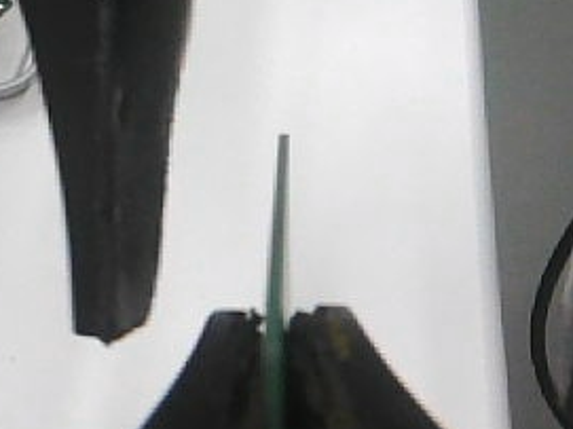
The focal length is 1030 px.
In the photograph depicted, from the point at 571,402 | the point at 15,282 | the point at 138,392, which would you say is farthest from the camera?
the point at 15,282

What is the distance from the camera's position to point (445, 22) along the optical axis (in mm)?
453

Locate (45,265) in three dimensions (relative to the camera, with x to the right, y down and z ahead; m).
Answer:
(-0.085, 0.018, 0.366)

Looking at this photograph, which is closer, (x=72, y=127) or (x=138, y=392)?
(x=72, y=127)

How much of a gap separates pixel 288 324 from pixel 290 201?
257mm

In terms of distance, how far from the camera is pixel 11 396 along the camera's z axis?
334mm

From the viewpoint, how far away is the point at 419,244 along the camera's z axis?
37.8 centimetres

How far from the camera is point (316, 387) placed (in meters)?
0.10

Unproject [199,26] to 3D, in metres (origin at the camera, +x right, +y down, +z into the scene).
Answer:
(-0.038, -0.081, 0.444)

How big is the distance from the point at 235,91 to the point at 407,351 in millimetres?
133

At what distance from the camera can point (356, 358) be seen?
4.40 inches

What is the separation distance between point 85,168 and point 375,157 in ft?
0.84

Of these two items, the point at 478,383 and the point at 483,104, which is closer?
the point at 478,383

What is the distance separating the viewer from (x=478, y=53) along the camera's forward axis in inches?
17.43

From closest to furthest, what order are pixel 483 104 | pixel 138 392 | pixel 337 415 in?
1. pixel 337 415
2. pixel 138 392
3. pixel 483 104

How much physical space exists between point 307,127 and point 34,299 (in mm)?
126

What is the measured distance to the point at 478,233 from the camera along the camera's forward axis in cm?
38.2

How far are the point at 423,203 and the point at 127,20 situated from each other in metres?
0.25

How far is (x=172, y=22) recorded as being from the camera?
16.5 centimetres

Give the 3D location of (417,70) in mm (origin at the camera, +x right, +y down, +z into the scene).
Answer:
(55, -61, 434)

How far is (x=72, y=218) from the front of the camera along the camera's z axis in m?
0.16

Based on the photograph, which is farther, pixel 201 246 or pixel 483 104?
pixel 483 104

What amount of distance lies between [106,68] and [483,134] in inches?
11.19
